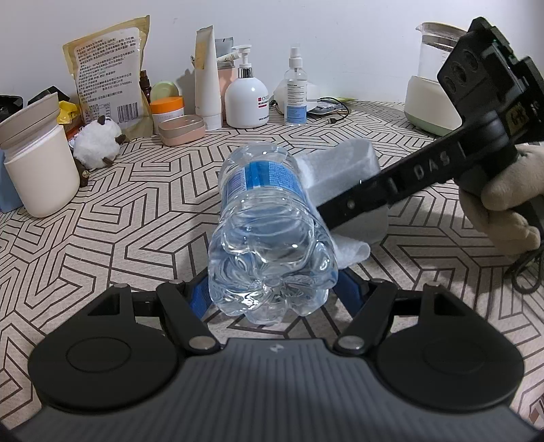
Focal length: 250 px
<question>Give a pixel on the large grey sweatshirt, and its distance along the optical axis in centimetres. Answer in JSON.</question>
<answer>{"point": null, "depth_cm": null}</answer>
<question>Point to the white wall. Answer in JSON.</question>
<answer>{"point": [340, 41]}</answer>
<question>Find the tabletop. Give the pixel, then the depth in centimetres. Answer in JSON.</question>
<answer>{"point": [136, 211], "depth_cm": 23.3}</answer>
